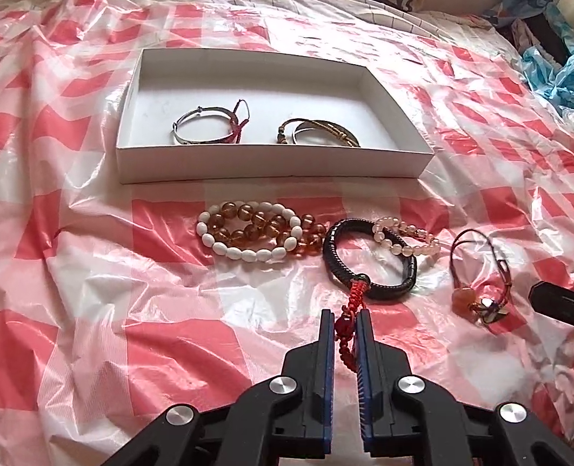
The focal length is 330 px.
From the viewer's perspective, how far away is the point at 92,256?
17.8 cm

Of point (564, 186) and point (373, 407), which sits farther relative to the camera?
point (564, 186)

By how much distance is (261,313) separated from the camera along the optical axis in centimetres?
18.4

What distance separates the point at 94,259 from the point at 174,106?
0.634 ft

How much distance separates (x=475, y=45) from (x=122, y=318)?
1148mm

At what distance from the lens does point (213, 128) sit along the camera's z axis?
30.0 centimetres

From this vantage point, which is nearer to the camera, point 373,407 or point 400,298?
point 373,407

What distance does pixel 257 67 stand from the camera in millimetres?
364

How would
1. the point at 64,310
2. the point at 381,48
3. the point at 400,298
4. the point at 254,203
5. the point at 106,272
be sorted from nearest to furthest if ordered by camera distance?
the point at 64,310 < the point at 106,272 < the point at 400,298 < the point at 254,203 < the point at 381,48

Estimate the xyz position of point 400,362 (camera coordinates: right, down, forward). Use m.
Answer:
(0.032, 0.038, 0.087)

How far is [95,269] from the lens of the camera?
17.1 cm

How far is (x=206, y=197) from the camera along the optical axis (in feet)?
0.81

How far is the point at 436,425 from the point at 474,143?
0.41 metres

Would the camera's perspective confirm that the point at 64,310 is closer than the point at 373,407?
No

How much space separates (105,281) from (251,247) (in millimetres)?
101

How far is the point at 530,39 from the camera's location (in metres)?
0.94

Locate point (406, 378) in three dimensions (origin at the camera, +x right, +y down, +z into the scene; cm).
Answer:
(3.0, 3.8, 7.6)

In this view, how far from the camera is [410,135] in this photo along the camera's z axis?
33.7 cm

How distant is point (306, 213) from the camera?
0.851 feet

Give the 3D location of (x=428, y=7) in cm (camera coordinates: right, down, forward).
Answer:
(50.9, -88.2, 98.6)

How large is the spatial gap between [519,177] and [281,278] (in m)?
0.34

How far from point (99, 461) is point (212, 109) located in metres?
0.30

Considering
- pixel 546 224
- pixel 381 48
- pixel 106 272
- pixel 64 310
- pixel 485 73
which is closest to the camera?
pixel 64 310
